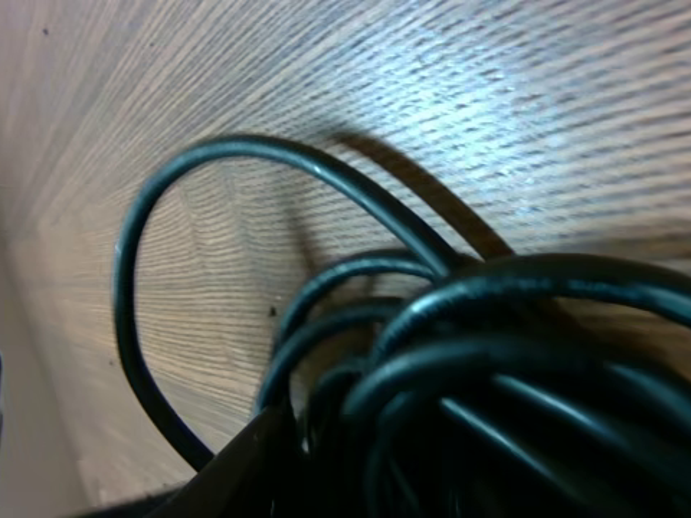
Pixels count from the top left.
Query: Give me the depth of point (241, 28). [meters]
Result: 0.124
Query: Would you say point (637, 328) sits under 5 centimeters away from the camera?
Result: no
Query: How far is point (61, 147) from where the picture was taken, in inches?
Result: 11.3
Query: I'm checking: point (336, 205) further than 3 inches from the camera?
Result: yes
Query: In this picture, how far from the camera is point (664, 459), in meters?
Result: 0.061
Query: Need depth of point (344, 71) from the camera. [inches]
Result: 4.0
